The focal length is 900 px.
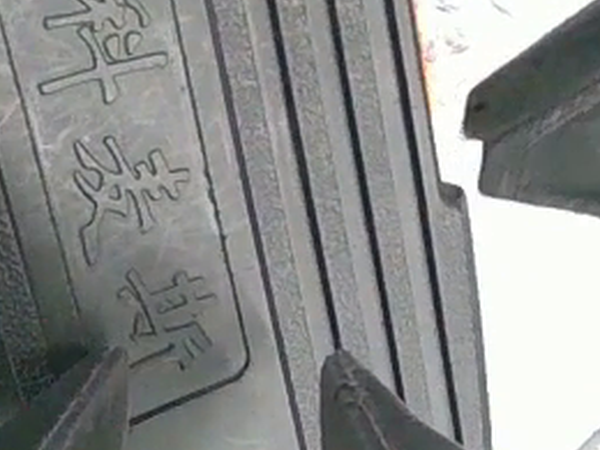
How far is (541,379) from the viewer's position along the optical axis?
29.8 cm

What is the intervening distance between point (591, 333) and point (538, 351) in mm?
25

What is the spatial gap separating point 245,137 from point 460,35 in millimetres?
128

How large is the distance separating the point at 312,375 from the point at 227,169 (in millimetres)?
41

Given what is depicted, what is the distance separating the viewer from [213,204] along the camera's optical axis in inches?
5.96

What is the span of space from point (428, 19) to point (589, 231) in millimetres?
96

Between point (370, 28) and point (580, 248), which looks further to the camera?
point (580, 248)

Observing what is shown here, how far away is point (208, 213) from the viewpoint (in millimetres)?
151

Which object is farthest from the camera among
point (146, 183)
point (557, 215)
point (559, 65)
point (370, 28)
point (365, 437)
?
point (557, 215)

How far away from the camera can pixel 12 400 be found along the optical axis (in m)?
0.133

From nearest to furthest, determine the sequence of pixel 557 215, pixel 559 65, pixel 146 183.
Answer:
pixel 146 183
pixel 559 65
pixel 557 215

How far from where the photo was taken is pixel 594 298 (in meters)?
0.307

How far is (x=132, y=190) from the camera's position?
0.143 metres

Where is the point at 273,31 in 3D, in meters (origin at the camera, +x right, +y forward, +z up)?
(-0.005, 0.157, 0.034)

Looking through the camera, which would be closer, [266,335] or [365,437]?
[365,437]

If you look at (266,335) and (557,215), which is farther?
(557,215)

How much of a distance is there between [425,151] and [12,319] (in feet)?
0.275

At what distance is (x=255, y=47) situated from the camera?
6.05 inches

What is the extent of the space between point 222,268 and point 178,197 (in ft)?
0.048

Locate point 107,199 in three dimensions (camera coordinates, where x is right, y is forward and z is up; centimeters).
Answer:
(-3.1, 14.1, 0.4)

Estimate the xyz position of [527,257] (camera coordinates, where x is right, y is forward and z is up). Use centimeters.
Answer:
(7.1, 28.7, -1.0)

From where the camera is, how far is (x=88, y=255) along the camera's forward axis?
139 mm

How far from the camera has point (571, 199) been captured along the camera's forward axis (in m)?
0.185
